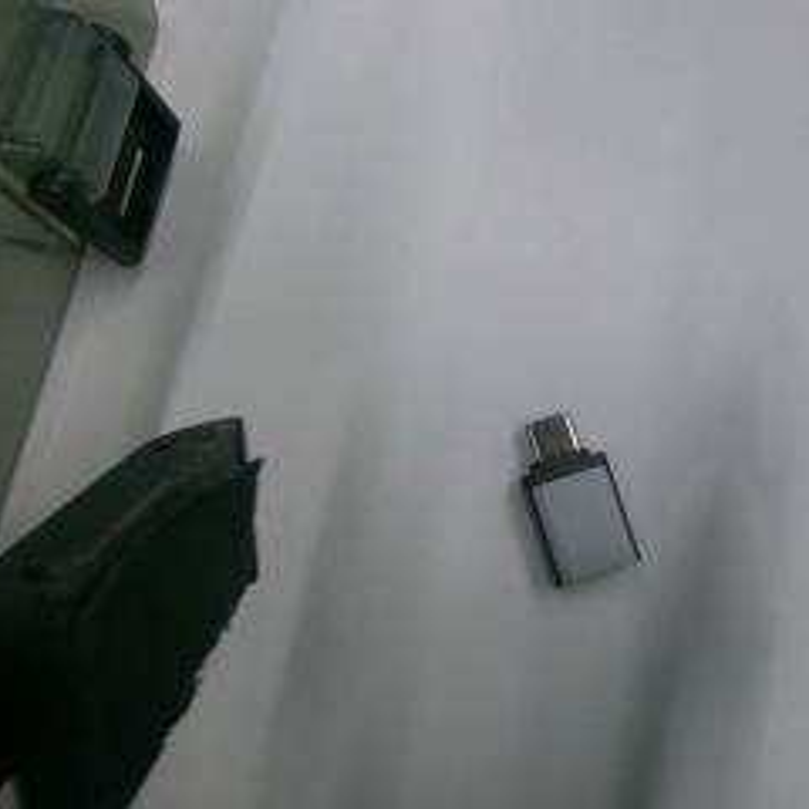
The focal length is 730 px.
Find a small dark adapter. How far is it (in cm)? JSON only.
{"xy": [567, 483], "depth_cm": 11.4}
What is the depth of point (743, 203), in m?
0.13
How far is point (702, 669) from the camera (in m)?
0.12
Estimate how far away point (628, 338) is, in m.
0.13
